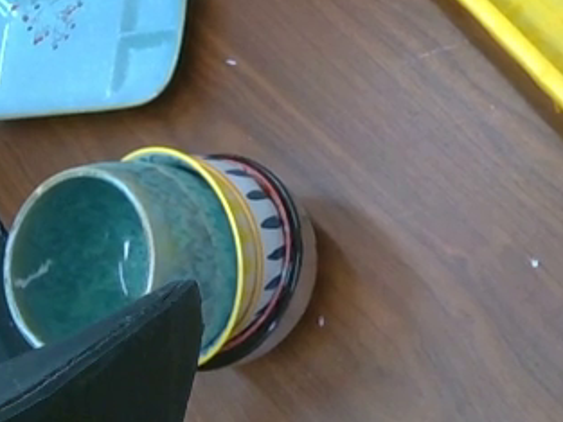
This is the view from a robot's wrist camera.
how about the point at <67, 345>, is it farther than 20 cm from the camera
no

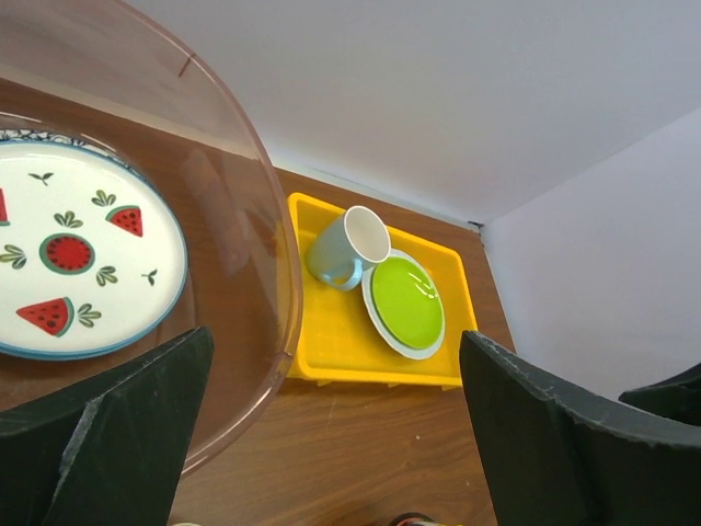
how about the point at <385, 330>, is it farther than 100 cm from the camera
no

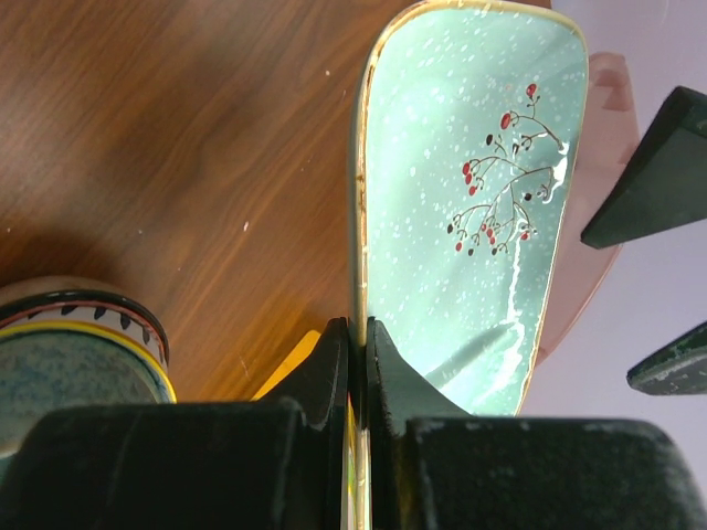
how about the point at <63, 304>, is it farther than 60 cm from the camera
no

